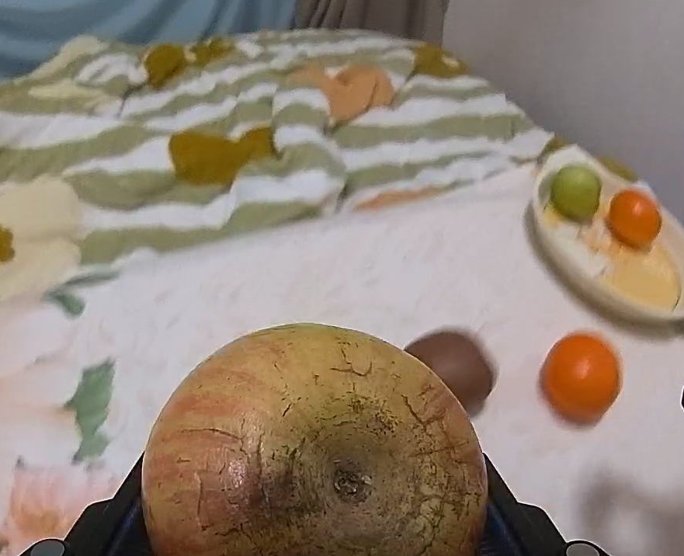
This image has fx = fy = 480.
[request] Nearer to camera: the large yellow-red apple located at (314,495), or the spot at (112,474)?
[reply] The large yellow-red apple located at (314,495)
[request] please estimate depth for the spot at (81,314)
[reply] 30.4 centimetres
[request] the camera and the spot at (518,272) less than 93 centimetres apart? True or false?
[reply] True
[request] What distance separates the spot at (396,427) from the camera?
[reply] 7.8 centimetres
